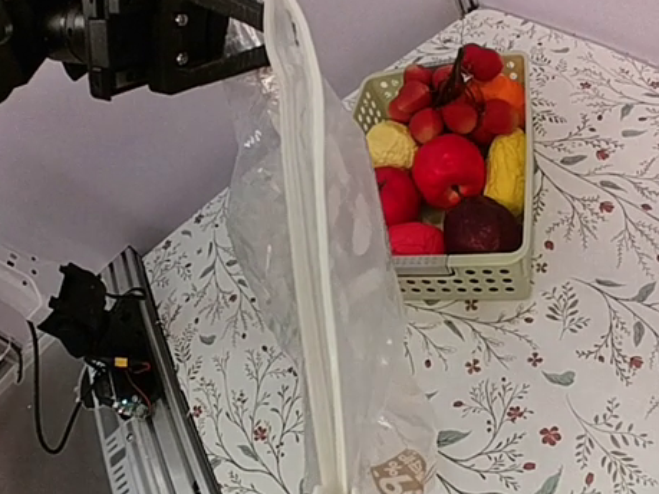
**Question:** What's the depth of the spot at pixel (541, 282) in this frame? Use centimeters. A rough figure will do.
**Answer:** 42

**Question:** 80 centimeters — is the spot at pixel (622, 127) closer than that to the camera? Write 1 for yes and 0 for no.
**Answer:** 1

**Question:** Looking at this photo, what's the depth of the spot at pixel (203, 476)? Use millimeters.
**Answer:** 452

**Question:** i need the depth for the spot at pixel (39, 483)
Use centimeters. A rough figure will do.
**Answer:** 54

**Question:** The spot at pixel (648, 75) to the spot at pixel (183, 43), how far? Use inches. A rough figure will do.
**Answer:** 22

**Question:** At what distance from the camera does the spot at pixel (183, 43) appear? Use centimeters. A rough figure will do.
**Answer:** 23

